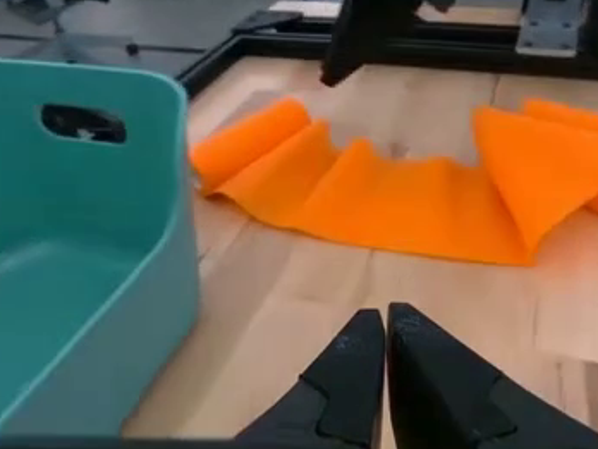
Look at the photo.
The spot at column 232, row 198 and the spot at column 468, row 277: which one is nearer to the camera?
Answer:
The spot at column 468, row 277
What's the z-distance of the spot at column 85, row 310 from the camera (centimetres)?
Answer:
31.5 centimeters
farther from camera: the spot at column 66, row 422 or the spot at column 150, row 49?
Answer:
The spot at column 150, row 49
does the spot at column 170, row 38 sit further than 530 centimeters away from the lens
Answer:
No
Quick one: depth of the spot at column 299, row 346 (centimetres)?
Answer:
28.4 centimeters
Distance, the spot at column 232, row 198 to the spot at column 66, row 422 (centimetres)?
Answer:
19.7 centimeters
